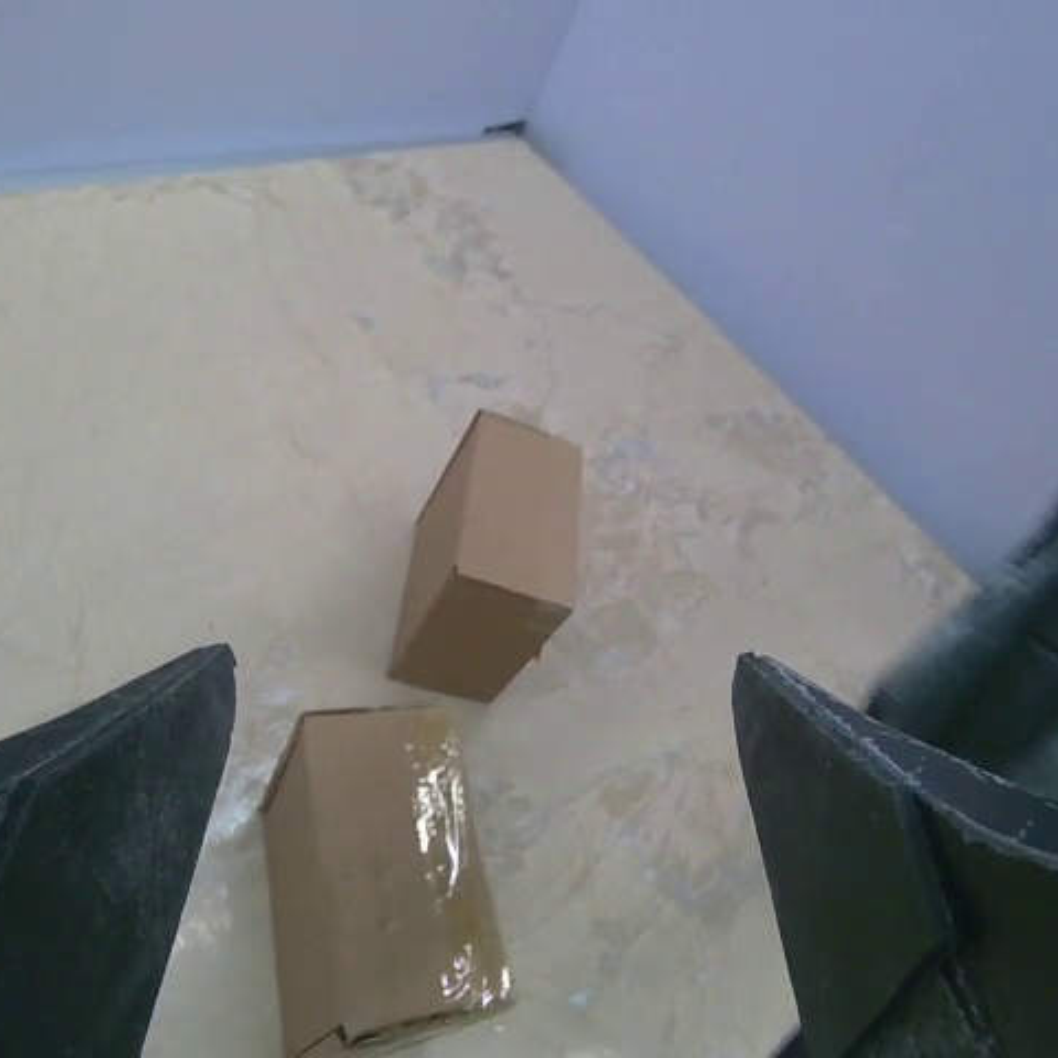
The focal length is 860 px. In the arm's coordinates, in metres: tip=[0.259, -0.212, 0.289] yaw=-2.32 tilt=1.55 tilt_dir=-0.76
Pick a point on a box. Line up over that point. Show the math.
Box: at (494, 571)
Spot straight below the gripper: (260, 1011)
Gap right in the image ~ 0.060 m
Gap up in the image ~ 0.165 m
Image right, in the arm's axes = (cos(yaw), sin(yaw)) = (cos(-2.32), sin(-2.32)) = (-0.681, -0.732)
Image up, in the arm's axes = (-sin(yaw), cos(yaw)) = (0.732, -0.681)
Move = gap right * image right + gap up * image up = 0.060 * (-0.681, -0.732) + 0.165 * (0.732, -0.681) = (0.080, -0.156) m
Target = tip + move = (0.259, -0.212) + (0.080, -0.156) = (0.339, -0.368) m
Length of the move = sqrt(0.080**2 + (-0.156)**2) = 0.175 m
Lined up before moving (within 0.02 m)? 0.175 >= 0.02, so no
